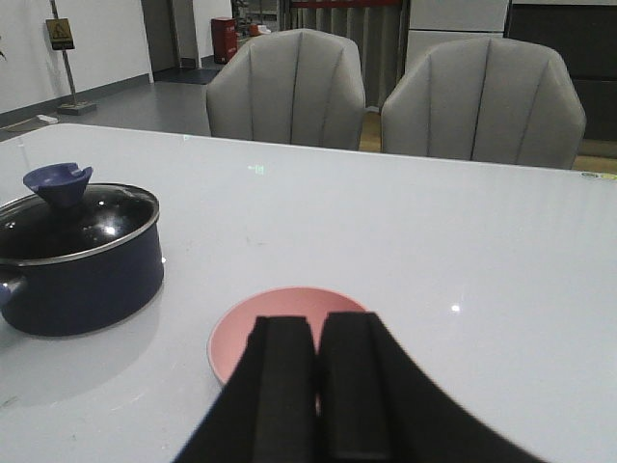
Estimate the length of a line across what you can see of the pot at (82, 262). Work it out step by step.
Physical size ≈ 15.6 cm
Edges: (81, 170), (81, 333)
Size in the image = 333 − 170 = 163 px
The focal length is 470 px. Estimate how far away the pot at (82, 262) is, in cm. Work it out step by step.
Depth = focal length × physical size ÷ size in the image = 470 × 15.6 ÷ 163 = 45.0 cm
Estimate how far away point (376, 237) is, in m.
0.624
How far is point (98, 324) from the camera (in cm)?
45.1
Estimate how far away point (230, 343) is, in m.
0.390
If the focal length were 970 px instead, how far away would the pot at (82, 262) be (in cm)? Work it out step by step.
Depth = focal length × physical size ÷ size in the image = 970 × 15.6 ÷ 163 = 92.8 cm
